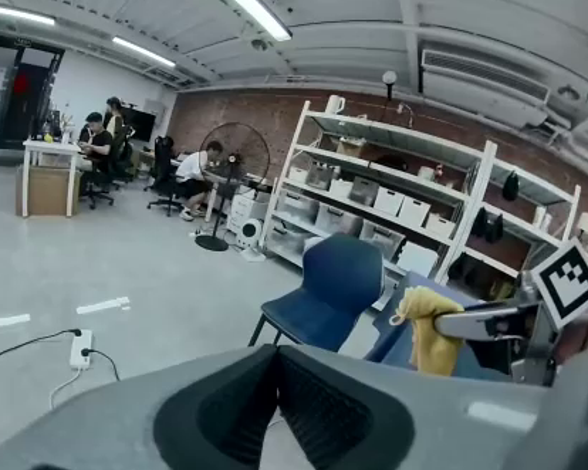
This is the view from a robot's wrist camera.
The direct distance between the blue chair @ 325,293 and the cloth @ 428,330 works out to 0.99 m.
The real-world distance between the point at 274,95 and the point at 202,135 is approximately 1.89 m.
Looking at the point at 118,142 and the blue chair @ 325,293, the one further back is the point at 118,142.
As for the cloth @ 428,330 and the point at 243,310, the farther away is the point at 243,310.
Of the point at 452,264 and the point at 274,95, the one farther from the camera is the point at 274,95.
